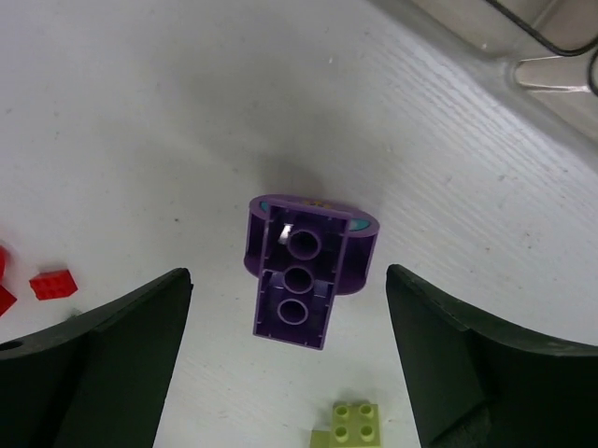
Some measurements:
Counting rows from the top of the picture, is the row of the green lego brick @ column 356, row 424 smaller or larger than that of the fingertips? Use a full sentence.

The row number is larger for the green lego brick @ column 356, row 424.

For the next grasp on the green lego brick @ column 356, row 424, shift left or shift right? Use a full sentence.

For alignment with the green lego brick @ column 356, row 424, the direction of travel is right.

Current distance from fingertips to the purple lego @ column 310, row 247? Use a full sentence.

The distance from the fingertips to the purple lego @ column 310, row 247 is 1.6 cm.

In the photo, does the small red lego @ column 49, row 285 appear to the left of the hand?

yes

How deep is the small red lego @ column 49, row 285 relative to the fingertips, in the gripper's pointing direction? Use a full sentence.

The approach depth from the fingertips to the small red lego @ column 49, row 285 is about 4.3 cm.

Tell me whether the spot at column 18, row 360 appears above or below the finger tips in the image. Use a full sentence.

The spot at column 18, row 360 appears below the finger tips in the image.

